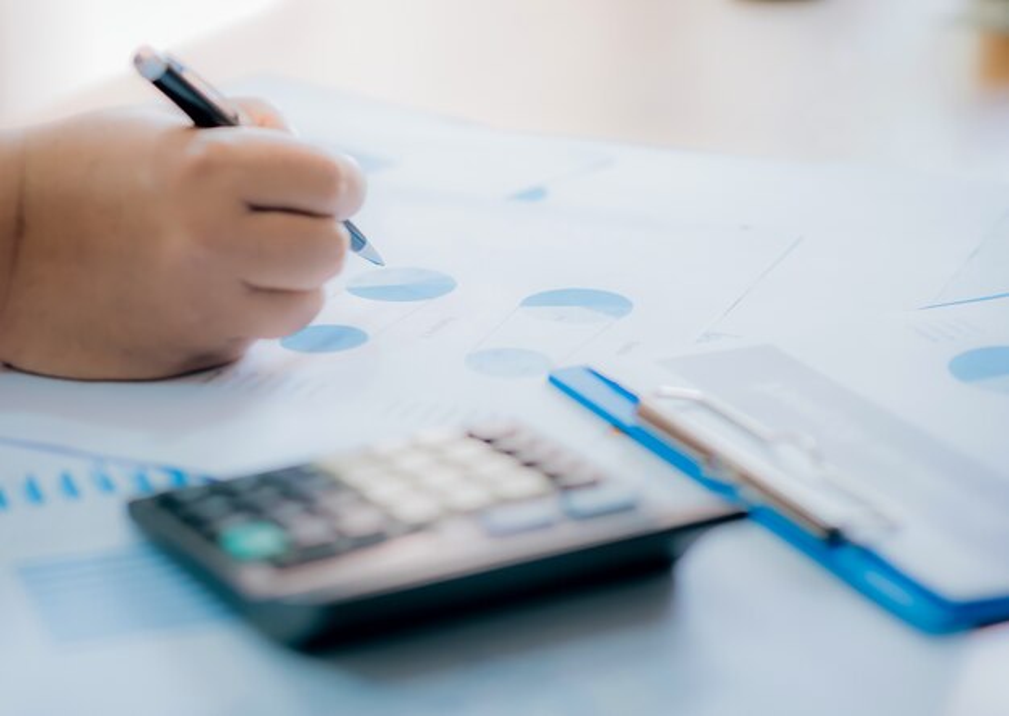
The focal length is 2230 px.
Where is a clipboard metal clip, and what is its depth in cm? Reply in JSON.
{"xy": [769, 473], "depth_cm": 70.9}
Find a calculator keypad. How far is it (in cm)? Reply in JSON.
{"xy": [400, 494], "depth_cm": 68.4}
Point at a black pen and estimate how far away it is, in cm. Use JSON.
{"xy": [215, 115], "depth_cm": 82.4}
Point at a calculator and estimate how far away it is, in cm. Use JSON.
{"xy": [415, 529], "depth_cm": 66.1}
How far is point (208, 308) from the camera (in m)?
0.814
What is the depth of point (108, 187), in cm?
82.7
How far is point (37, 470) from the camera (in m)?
0.749
